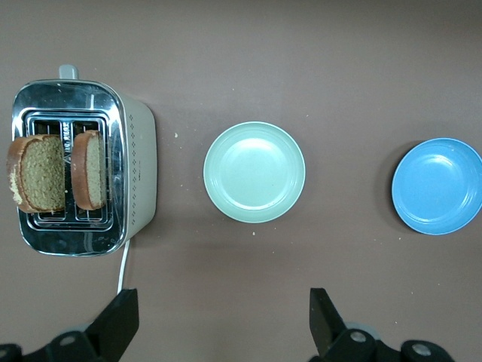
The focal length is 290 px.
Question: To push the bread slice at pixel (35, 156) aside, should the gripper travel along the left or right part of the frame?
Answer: left

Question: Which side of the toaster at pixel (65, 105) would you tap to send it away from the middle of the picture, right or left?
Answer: right

